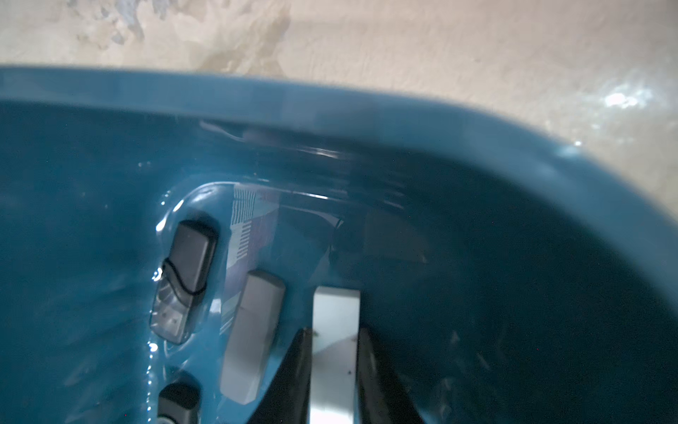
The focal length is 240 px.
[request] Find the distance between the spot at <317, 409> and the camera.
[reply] Approximately 0.088 metres.
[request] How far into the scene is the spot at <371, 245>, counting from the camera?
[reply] Roughly 0.094 metres from the viewpoint.
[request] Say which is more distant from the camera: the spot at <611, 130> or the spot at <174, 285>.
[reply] The farther one is the spot at <174, 285>.
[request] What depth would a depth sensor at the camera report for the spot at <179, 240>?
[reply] Looks like 0.105 metres.
